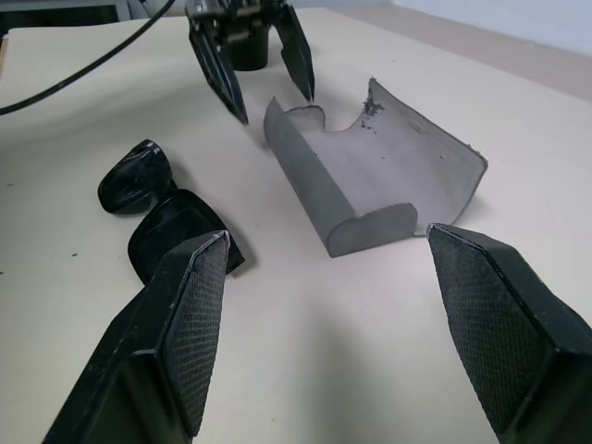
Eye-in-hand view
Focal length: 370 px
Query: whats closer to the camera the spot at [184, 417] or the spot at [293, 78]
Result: The spot at [184, 417].
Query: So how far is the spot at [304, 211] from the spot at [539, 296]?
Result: 18.3 cm.
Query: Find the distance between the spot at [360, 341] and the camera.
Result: 16.7 cm.
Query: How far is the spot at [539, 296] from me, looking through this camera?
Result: 6.3 cm.
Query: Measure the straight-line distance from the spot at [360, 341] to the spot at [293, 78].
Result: 23.1 cm.
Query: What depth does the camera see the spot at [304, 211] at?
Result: 24.2 cm.
